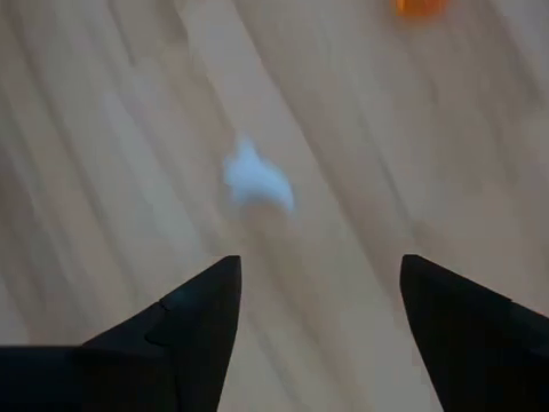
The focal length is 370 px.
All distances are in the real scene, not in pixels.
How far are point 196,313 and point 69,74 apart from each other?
14.4 centimetres

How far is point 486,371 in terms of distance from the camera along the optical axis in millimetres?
66

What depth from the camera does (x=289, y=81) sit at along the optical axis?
15.9cm

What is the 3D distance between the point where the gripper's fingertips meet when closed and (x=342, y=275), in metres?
0.05

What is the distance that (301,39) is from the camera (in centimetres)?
15.9

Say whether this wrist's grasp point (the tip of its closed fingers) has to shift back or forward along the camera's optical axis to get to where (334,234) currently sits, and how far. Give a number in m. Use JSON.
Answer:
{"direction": "forward", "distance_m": 0.049}

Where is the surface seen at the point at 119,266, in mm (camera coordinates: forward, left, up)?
(163, 67, -26)

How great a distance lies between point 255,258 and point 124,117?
8.4 cm

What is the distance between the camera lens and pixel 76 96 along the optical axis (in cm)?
16.5

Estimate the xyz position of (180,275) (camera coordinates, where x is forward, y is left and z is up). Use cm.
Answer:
(16.2, 4.1, -3.0)

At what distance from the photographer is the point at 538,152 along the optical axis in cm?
15.2

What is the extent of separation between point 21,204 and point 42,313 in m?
0.05

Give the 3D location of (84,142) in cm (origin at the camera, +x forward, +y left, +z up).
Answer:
(16.4, 8.3, 2.8)

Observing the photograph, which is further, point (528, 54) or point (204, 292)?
point (528, 54)

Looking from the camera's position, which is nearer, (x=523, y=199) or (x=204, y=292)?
(x=204, y=292)

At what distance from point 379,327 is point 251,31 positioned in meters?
0.14

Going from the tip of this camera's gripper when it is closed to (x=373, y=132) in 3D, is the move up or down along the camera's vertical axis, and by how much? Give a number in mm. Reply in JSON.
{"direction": "up", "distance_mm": 50}

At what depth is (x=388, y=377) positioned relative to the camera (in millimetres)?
156

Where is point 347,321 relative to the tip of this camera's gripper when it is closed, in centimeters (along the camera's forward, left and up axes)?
(4.8, -1.7, -3.0)

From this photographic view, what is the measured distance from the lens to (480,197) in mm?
154

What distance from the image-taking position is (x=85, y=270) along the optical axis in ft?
0.54

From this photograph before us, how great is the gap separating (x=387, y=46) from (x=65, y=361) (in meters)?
0.16

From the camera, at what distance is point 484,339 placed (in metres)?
0.07

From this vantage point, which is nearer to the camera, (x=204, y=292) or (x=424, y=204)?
(x=204, y=292)

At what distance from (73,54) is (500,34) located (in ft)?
0.61
